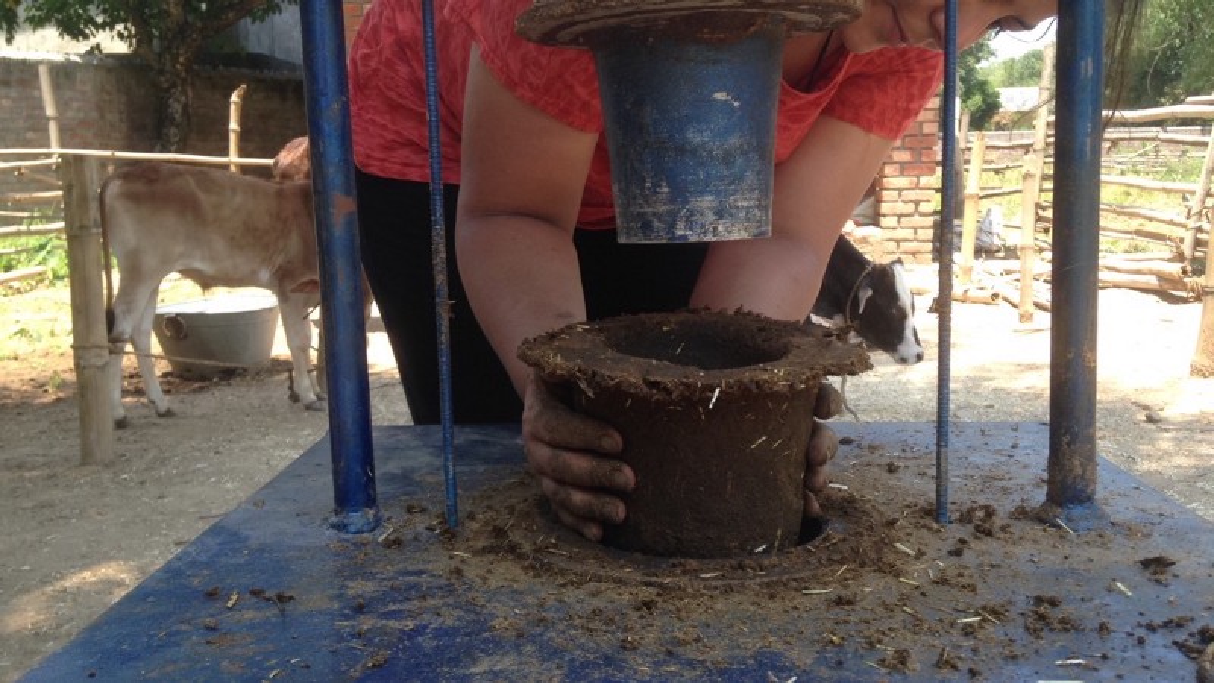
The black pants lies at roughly 5 ft from the camera.
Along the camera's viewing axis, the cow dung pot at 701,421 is 3 ft out.
